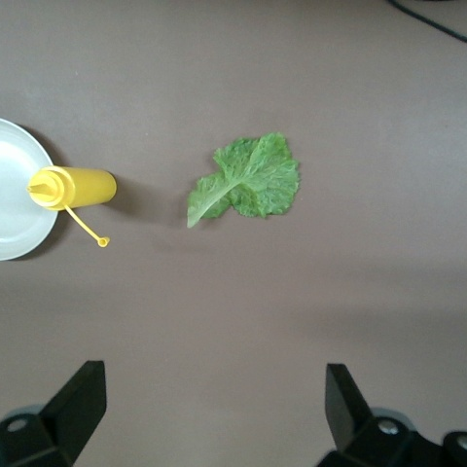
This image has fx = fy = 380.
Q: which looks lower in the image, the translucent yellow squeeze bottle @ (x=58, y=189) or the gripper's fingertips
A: The gripper's fingertips
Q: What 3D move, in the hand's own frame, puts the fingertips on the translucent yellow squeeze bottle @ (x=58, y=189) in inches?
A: 7.0 inches to the left, then 3.2 inches up, then 9.2 inches forward
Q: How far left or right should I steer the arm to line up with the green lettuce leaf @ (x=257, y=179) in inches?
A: 1.3 inches to the right
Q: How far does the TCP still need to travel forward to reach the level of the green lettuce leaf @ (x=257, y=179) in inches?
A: ~14.3 inches
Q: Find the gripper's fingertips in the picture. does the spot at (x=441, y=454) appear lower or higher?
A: Lower
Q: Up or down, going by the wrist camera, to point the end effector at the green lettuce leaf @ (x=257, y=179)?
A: Up
